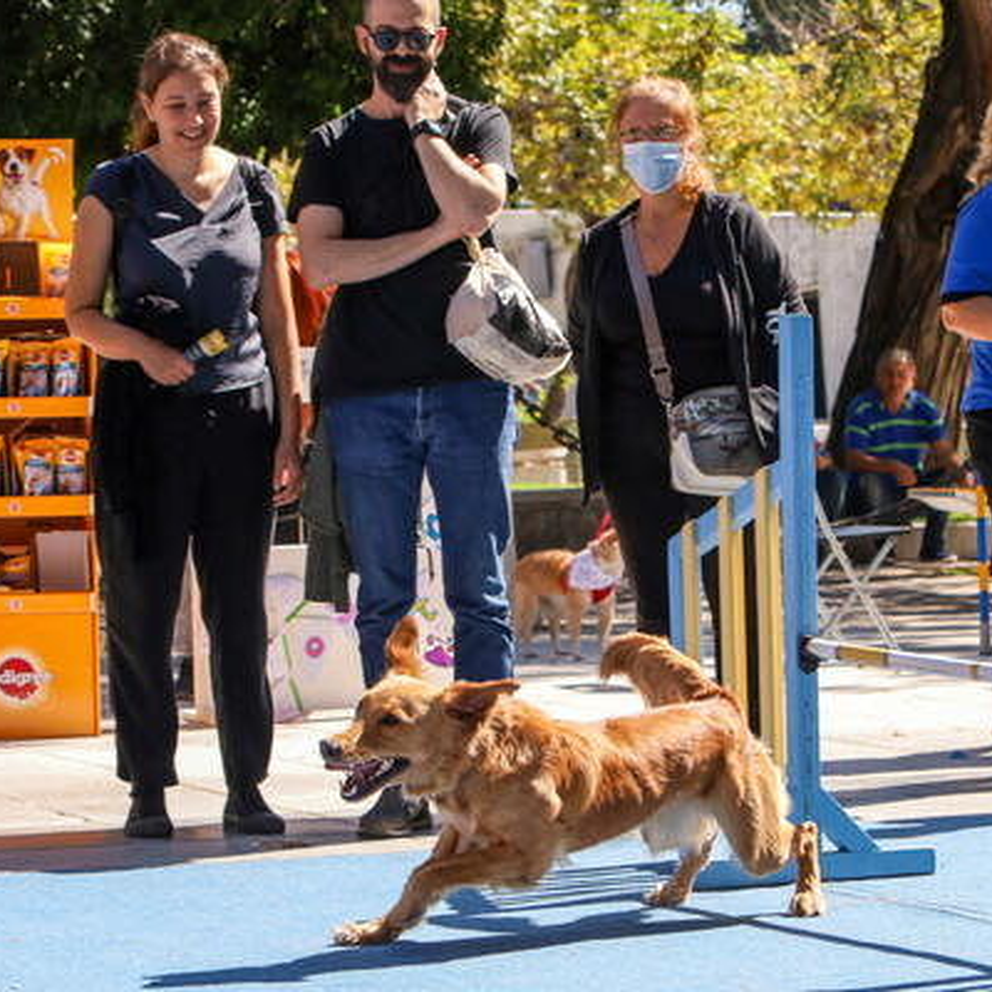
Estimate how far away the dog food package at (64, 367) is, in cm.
1445.4
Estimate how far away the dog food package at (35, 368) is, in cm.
1449.2
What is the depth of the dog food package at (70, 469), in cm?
1456.8
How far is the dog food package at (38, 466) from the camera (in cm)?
1453.0
